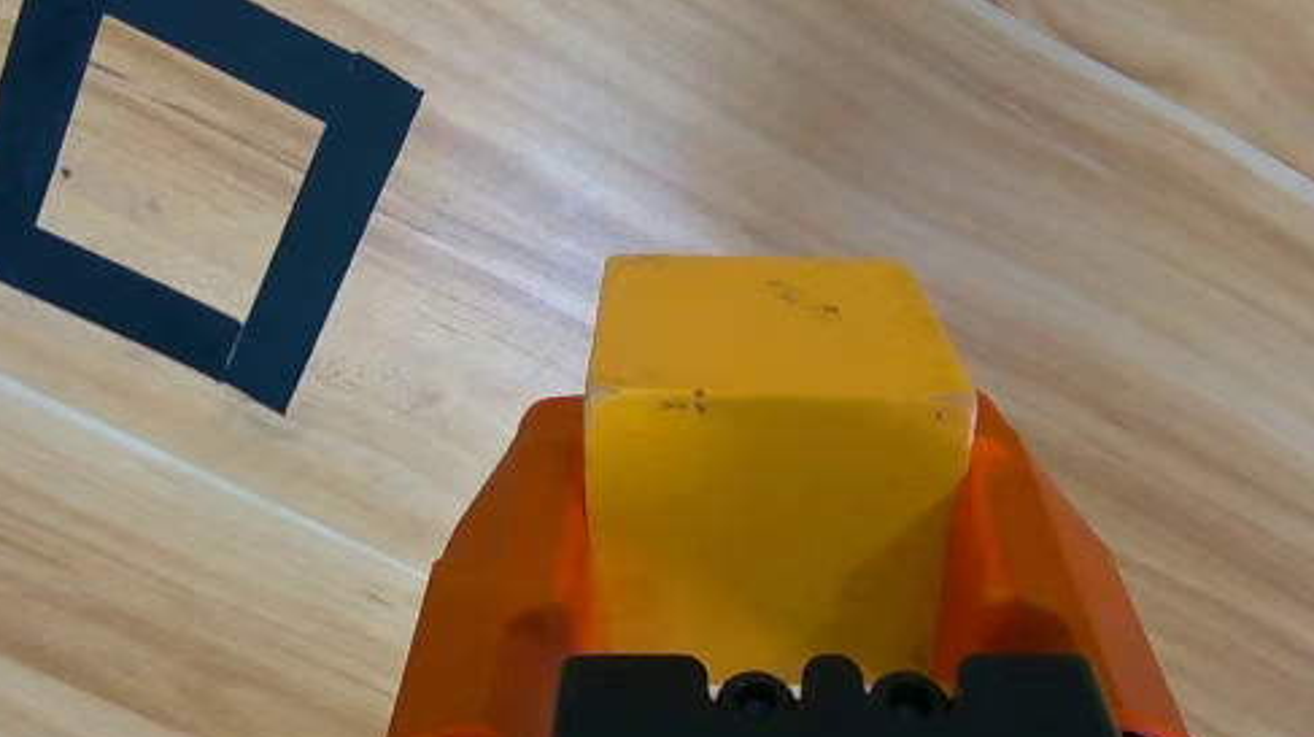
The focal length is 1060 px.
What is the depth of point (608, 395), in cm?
11.6
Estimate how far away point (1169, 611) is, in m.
0.32
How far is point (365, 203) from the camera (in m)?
0.28
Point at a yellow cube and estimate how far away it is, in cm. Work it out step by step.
Pixel: (781, 403)
Edges: (586, 468), (964, 468)
Apparent span = 964 - 586 = 378 px
Physical span ~ 4.3 cm
Distance from the camera = focal length * physical span / apparent span = 1060 * 4.3 / 378 = 12.1 cm
